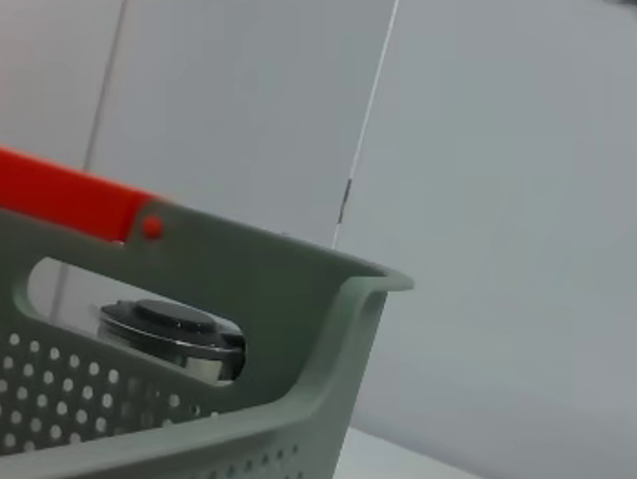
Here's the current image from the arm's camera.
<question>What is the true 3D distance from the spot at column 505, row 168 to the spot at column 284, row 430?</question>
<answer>About 67.8 centimetres.</answer>
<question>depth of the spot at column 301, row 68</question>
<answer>About 87.0 centimetres.</answer>
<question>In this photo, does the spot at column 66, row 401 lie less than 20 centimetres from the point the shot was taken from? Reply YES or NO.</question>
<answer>NO.</answer>
